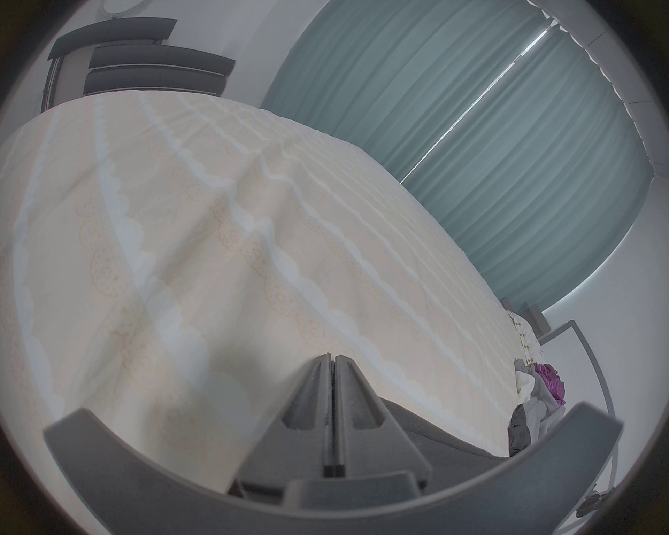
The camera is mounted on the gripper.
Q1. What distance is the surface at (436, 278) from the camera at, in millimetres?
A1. 301 millimetres

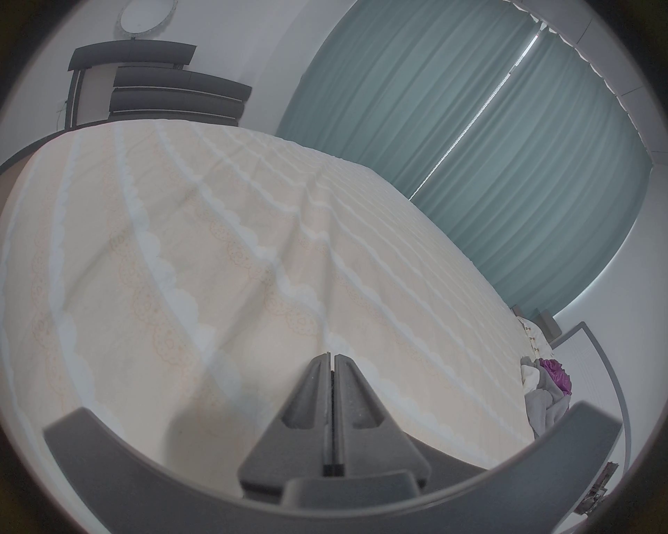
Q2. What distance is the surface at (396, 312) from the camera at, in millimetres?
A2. 202 millimetres

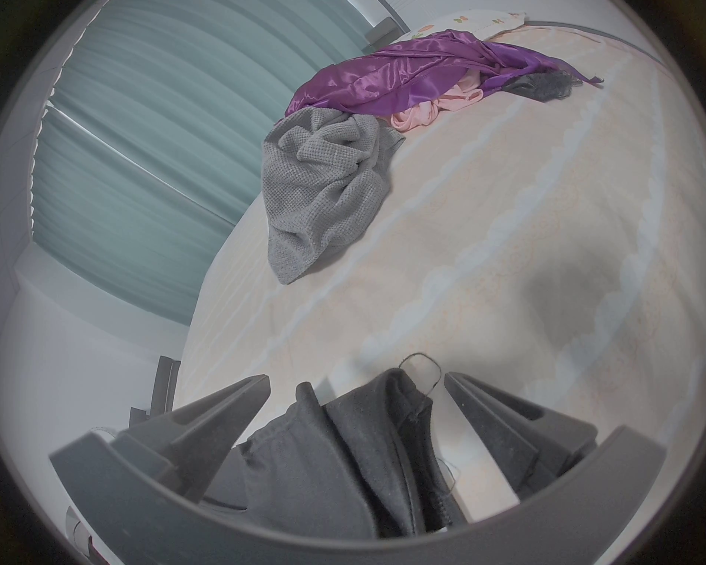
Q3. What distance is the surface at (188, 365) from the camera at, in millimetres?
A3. 536 millimetres

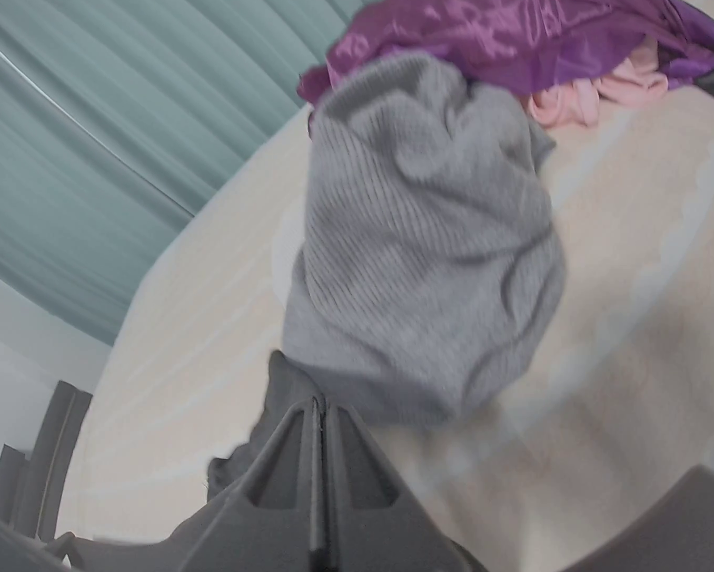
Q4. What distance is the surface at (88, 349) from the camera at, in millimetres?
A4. 1785 millimetres

